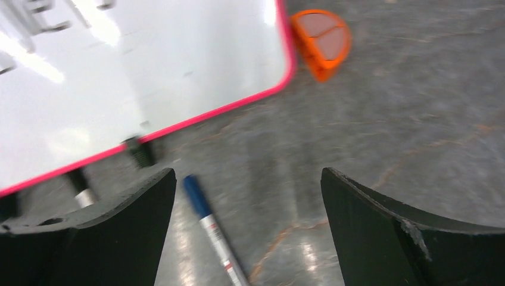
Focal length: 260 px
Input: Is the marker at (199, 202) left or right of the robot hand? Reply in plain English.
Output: To grasp the marker at (199, 202), the jaws have to slide left.
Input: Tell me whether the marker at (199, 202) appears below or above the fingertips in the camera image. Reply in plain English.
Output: The marker at (199, 202) appears below the fingertips in the camera image.
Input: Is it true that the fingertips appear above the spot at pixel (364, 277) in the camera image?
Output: Yes.
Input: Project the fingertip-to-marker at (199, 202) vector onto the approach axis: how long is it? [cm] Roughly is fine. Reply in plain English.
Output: Projected onto the approach axis, the distance from the fingertips to the marker at (199, 202) comes to 3 cm.
